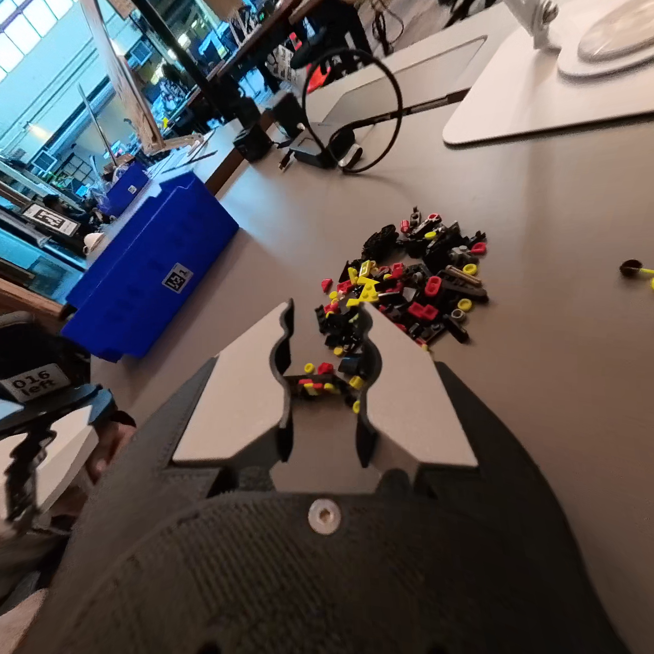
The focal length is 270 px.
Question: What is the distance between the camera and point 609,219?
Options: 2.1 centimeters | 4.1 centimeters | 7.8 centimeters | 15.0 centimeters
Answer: 15.0 centimeters

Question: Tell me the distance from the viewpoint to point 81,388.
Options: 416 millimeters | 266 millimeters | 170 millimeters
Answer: 266 millimeters

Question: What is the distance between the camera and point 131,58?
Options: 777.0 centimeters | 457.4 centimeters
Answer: 457.4 centimeters

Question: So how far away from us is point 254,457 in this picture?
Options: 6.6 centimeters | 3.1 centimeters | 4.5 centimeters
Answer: 6.6 centimeters

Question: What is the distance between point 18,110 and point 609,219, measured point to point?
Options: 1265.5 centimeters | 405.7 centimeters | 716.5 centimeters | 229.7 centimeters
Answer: 716.5 centimeters

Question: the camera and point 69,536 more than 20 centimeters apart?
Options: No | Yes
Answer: Yes

